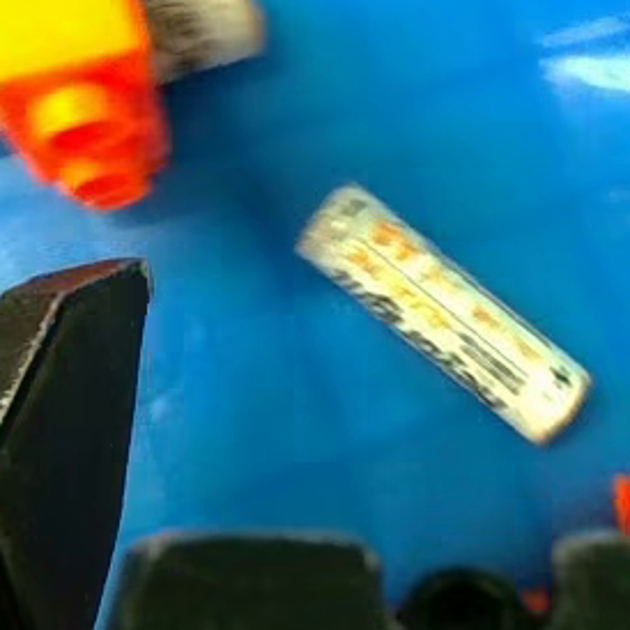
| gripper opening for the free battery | 1.4 centimeters |
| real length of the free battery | 5.0 centimeters |
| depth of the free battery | 13.4 centimeters |
